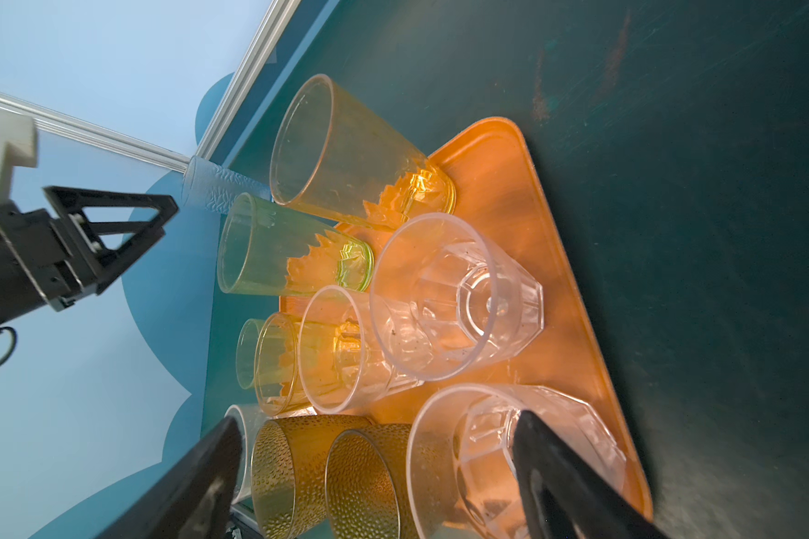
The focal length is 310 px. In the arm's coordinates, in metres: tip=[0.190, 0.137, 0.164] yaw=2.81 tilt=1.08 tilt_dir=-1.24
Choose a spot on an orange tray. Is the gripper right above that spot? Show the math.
Orange tray: at (485, 159)
Where the gripper would land: (549, 392)
Error right in the image ≈ -0.027 m
Error up in the image ≈ 0.166 m
Image right, in the arm's axes = (cos(yaw), sin(yaw)) = (cos(2.81), sin(2.81)) = (-0.946, 0.326)
Image up, in the arm's axes = (-sin(yaw), cos(yaw)) = (-0.326, -0.946)
Move = error right × image right + error up × image up = -0.027 × (-0.946, 0.326) + 0.166 × (-0.326, -0.946) = (-0.029, -0.166) m
Target = tip + move = (0.190, 0.137) + (-0.029, -0.166) = (0.161, -0.029) m
Length of the move = √((-0.029)² + (-0.166)²) = 0.169 m
Lined up (within 0.02 m)? 0.169 ≥ 0.02, so no
